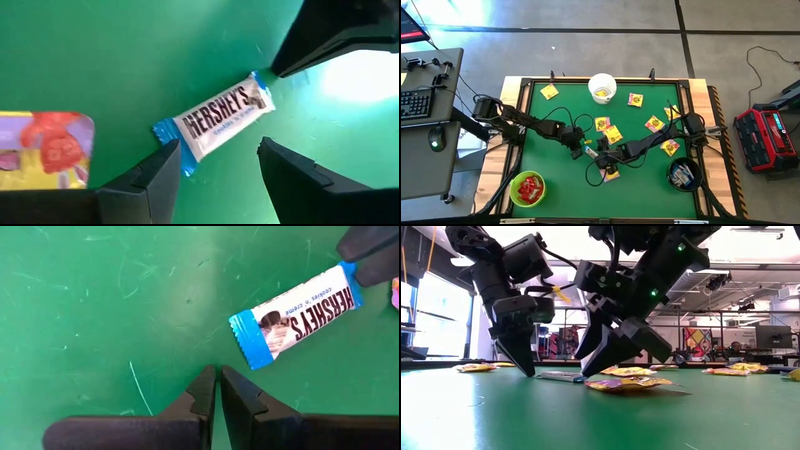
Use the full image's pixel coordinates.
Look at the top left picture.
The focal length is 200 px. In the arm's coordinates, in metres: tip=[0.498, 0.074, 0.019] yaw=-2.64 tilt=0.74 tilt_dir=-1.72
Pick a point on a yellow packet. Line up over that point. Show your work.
Yellow packet: pixel (43, 149)
Where the gripper would land: (209, 148)
Offset right in the image ≈ -0.080 m
Offset up in the image ≈ -0.003 m
Image right, in the arm's axes = (cos(yaw), sin(yaw)) = (cos(-2.64), sin(-2.64)) = (-0.877, -0.481)
Image up, in the arm's axes = (-sin(yaw), cos(yaw)) = (0.481, -0.877)
Move = offset right * image right + offset up * image up = -0.080 * (-0.877, -0.481) + (-0.003) * (0.481, -0.877) = (0.069, 0.041) m
Goal = tip + move = (0.498, 0.074) + (0.069, 0.041) = (0.567, 0.115) m
Distance to move = sqrt(0.069^2 + 0.041^2) = 0.080 m
Lined up before moving (within 0.02 m)? 0.080 >= 0.02, so no
